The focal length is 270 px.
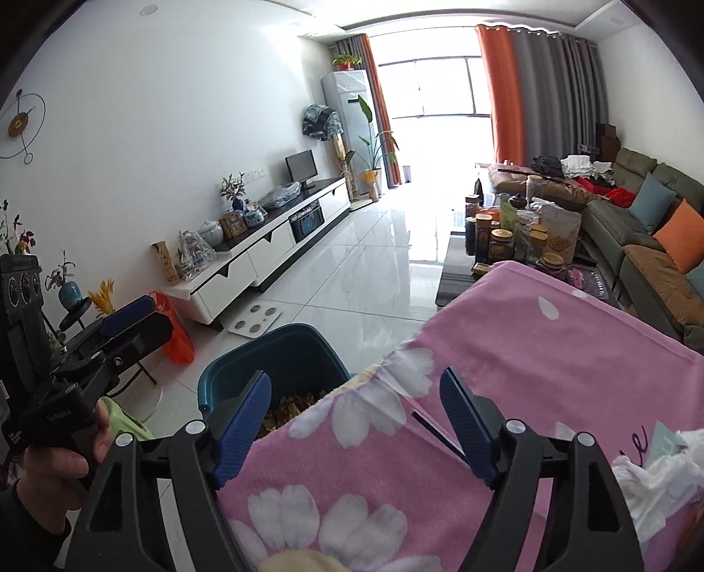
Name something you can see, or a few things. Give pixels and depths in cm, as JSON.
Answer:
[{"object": "blanket", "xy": [549, 352], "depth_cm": 20.8}, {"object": "bin", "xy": [245, 365], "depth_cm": 38.6}]

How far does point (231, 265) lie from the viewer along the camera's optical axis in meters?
1.512

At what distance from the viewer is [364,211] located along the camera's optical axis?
2769 mm

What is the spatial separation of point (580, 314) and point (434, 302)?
121.0 centimetres

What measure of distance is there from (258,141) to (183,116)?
76.3 centimetres

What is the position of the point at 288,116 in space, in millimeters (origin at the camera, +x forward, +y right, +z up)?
(2122, -642, 1849)

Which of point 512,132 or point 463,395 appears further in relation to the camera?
point 512,132

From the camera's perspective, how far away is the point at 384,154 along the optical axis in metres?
2.970

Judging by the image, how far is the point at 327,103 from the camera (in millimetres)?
2537

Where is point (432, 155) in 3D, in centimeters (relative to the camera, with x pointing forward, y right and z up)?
(357.5, 119.9, 229.5)

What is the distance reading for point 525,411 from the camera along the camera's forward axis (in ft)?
0.565

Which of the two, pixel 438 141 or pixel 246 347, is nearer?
pixel 246 347

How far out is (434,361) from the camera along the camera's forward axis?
233 millimetres

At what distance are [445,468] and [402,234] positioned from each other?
2.162 metres

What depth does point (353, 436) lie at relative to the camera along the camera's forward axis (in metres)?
0.192

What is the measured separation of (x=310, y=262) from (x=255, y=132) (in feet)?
4.120

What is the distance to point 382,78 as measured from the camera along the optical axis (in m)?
2.552

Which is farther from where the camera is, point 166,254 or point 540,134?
point 540,134
